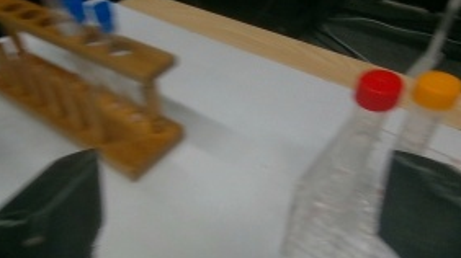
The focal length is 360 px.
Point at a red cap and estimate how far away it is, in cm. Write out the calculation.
Location: (380, 84)
Edges: (358, 83), (400, 97)
Span in pixels = sqrt((400 - 358)**2 + (97 - 83)**2) = 44 px
Actual span ~ 1.9 cm
Distance = focal length * actual span / span in pixels = 360 * 1.9 / 44 = 15.5 cm
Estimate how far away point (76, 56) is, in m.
0.296
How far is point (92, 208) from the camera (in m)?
0.081
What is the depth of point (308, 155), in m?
0.308
